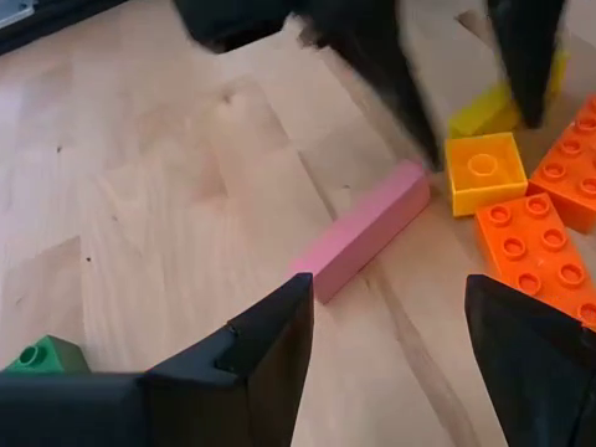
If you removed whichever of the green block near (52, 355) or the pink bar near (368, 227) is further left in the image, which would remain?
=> the pink bar
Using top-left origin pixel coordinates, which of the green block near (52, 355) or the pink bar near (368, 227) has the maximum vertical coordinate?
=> the green block
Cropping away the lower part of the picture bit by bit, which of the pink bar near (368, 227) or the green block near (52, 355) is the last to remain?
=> the pink bar
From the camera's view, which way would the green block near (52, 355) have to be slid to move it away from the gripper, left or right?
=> left
